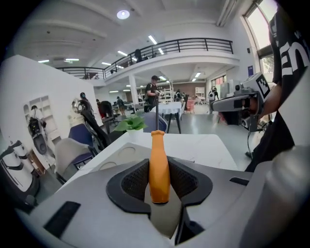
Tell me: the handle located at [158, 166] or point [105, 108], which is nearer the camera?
Should be the handle located at [158, 166].
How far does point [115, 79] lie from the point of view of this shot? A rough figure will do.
I'd estimate 3619 mm.
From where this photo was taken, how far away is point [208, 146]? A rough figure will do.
Roughly 327 mm.
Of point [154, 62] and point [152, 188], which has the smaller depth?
I'd say point [152, 188].
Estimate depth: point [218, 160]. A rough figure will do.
241 mm, roughly.
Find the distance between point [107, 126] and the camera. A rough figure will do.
1221 mm.
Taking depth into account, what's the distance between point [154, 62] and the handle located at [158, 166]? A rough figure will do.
About 3824 mm apart.
